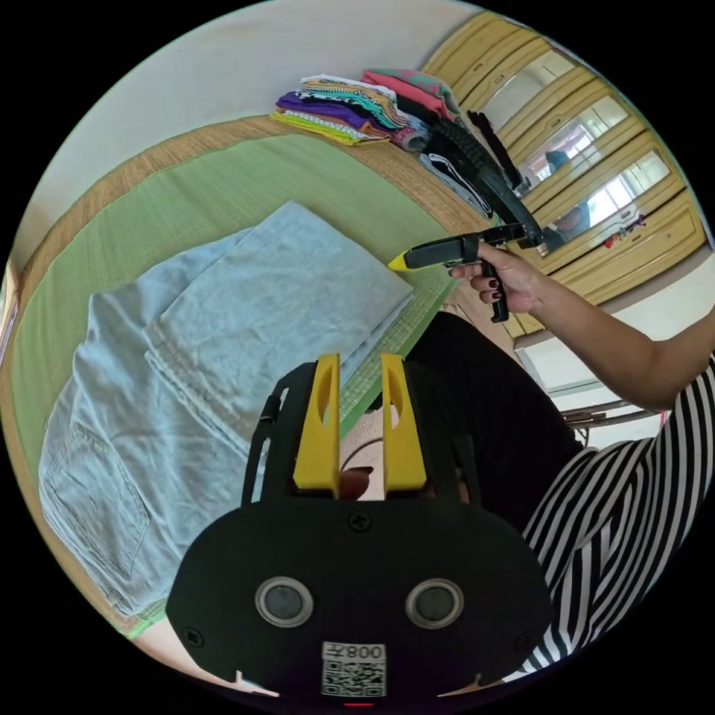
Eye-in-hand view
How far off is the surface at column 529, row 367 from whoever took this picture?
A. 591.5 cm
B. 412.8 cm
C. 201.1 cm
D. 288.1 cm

C

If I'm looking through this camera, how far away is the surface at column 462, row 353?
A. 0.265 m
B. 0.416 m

B

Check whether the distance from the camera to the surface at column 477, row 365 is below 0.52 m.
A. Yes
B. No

A

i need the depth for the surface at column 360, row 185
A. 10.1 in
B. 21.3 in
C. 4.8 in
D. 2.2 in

B

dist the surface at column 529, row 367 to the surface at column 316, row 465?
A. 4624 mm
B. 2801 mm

B

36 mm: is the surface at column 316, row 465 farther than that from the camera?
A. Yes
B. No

A

